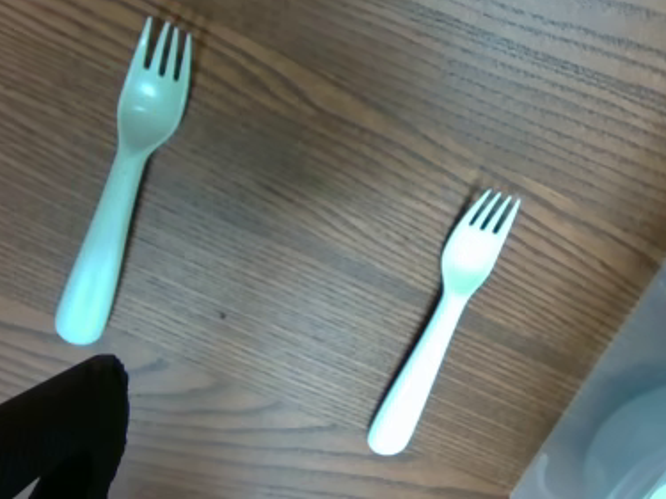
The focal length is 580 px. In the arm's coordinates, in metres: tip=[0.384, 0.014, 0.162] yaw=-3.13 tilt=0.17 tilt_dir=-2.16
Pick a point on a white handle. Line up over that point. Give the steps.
White handle: pixel (89, 288)
Spot straight below the gripper: (375, 139)
Error right in the image: about -0.130 m
Error up in the image: about -0.067 m
Image right, in the arm's axes = (cos(yaw), sin(yaw)) = (cos(-3.13), sin(-3.13)) = (-1.000, -0.012)
Image up, in the arm's axes = (-sin(yaw), cos(yaw)) = (0.012, -1.000)
Move = error right * image right + error up * image up = -0.130 * (-1.000, -0.012) + (-0.067) * (0.012, -1.000) = (0.129, 0.069) m
Goal = tip + move = (0.384, 0.014) + (0.129, 0.069) = (0.513, 0.083) m
Length of the move = sqrt(0.129^2 + 0.069^2) = 0.146 m
Lined up already (within 0.02 m)? 0.146 >= 0.02, so no
